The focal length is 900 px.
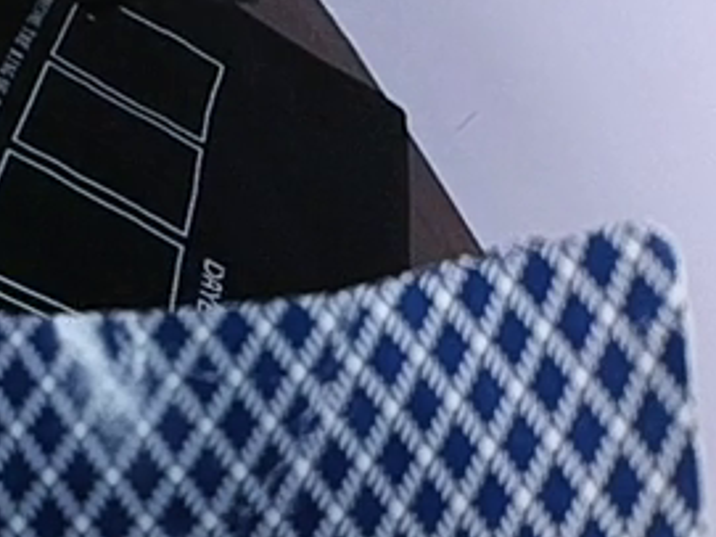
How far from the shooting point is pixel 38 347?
5.3cm

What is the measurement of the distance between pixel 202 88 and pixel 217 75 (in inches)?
0.88

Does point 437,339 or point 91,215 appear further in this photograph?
point 91,215

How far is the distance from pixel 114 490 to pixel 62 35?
0.444 metres

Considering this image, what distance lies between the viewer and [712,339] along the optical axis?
22.33 inches

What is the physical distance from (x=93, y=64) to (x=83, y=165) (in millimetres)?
78

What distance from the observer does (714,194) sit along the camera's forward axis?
1.847 ft

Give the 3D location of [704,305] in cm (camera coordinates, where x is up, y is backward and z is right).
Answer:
(-1.9, -57.0, 23.1)

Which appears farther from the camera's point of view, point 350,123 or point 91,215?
point 350,123

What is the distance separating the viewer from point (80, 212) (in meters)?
0.386

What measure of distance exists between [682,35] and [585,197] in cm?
13.1

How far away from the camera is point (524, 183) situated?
643 mm

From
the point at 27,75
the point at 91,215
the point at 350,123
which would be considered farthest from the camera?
the point at 350,123

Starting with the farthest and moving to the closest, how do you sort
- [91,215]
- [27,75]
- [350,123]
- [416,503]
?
[350,123], [27,75], [91,215], [416,503]

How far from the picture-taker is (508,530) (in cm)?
5.3

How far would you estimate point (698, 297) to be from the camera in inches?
22.55

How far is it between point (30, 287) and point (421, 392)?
317mm

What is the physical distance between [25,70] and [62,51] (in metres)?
0.033

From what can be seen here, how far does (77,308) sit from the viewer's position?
1.159 feet

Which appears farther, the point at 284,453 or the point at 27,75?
the point at 27,75

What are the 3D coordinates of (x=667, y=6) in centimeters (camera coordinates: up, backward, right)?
(17.8, -57.2, 21.2)

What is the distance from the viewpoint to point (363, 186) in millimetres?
560

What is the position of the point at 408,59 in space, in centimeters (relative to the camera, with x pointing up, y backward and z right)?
(16.2, -69.0, 4.2)
